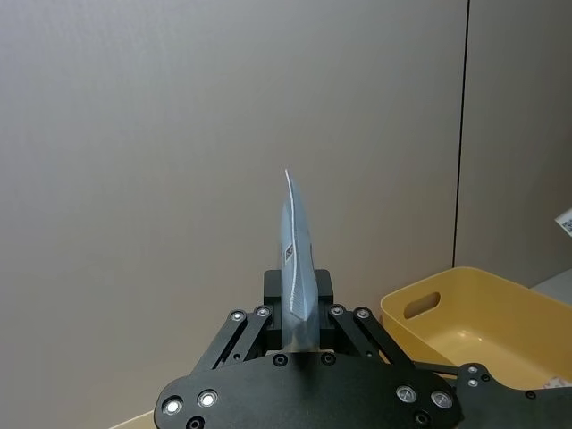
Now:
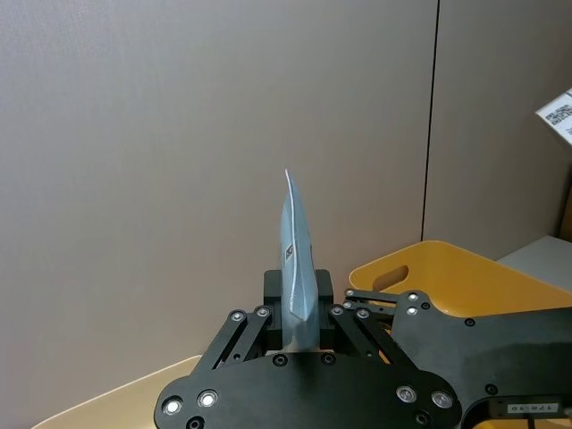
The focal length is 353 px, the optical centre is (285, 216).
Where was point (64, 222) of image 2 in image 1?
[117, 250]
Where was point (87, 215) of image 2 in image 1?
[137, 243]
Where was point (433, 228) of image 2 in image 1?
[463, 254]
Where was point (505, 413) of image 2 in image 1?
out of view
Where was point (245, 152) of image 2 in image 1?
[282, 183]
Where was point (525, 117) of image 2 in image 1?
[555, 143]
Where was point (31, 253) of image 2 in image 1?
[87, 278]
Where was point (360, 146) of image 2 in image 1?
[391, 175]
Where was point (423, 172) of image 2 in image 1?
[453, 200]
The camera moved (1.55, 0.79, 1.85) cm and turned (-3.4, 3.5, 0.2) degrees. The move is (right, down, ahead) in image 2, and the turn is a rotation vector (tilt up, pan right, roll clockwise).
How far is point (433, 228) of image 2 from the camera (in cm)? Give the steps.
Same point in image 1: (463, 254)
Lens distortion: small
With the camera's turn undone = (463, 254) rotated by (3.4, -3.5, -0.2) degrees = (436, 232)
Shift in y = 232 - 228 = 4 px, too small to triangulate
Depth by eye ≈ 59.6 cm
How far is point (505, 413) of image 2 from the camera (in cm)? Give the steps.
Same point in image 1: out of view, so can't triangulate
Depth by eye ≈ 16.4 cm
